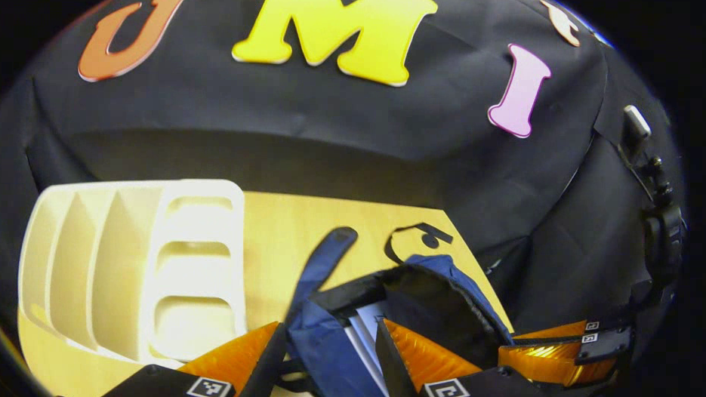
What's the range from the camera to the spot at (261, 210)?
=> 0.500 metres
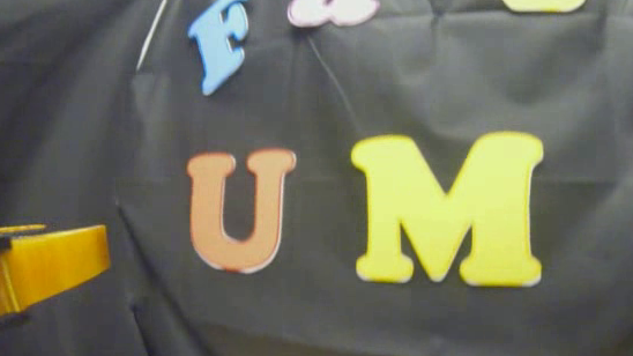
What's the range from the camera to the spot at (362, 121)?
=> 0.737 metres
